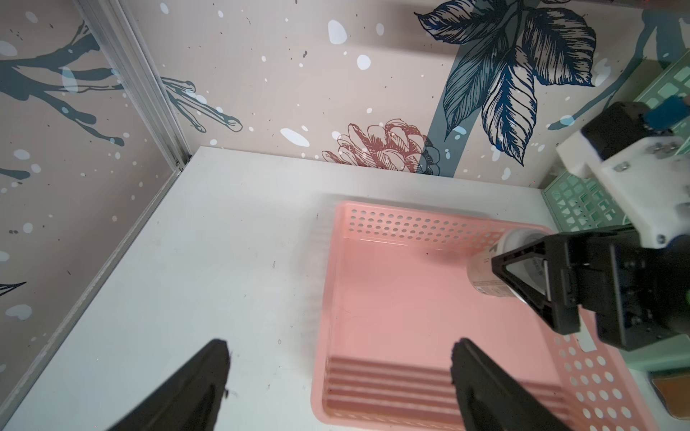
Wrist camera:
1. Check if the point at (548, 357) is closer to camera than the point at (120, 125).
Yes.
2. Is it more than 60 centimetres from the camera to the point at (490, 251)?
No.
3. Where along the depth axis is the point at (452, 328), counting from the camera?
About 36 centimetres.
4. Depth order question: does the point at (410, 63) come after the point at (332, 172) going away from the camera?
No.
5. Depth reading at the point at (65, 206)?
About 36 centimetres.
